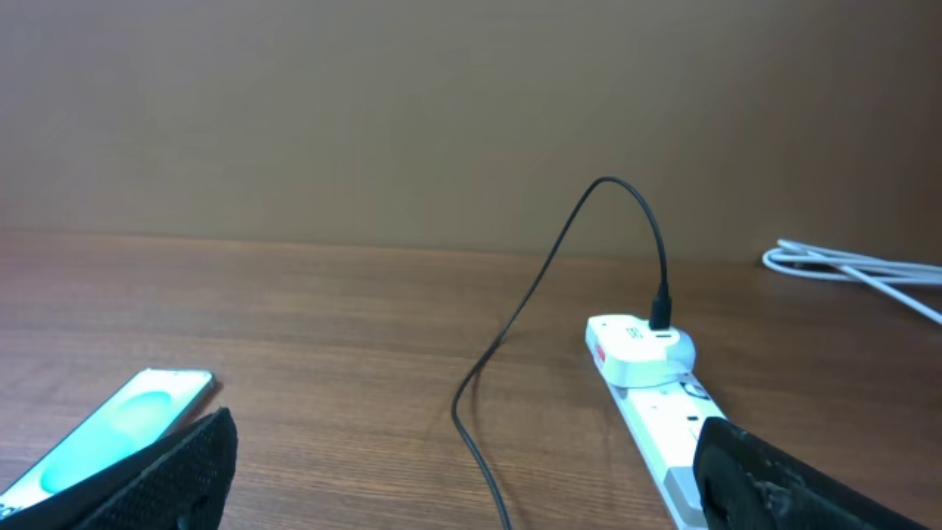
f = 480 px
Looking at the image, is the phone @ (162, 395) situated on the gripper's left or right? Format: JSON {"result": "left"}
